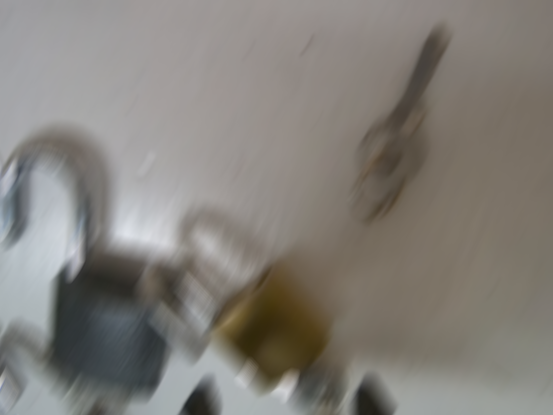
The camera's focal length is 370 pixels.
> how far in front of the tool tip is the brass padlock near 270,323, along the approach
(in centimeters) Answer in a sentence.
Looking down the gripper's axis, the fingertips are behind the brass padlock near 270,323 by 1.2 cm.
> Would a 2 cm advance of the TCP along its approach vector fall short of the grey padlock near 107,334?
No
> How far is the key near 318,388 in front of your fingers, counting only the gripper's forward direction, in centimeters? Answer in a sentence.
The along-axis distance from the fingertips to the key near 318,388 works out to 1.3 cm.
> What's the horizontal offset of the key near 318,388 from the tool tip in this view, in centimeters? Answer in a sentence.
The left/right gap between the gripper fingers and the key near 318,388 measures 1.1 cm right.
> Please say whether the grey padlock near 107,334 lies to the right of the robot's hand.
No
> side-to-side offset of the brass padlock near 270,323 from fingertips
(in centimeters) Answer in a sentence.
Seen from the wrist camera, the brass padlock near 270,323 is offset from the fingertips by 0.3 cm left.
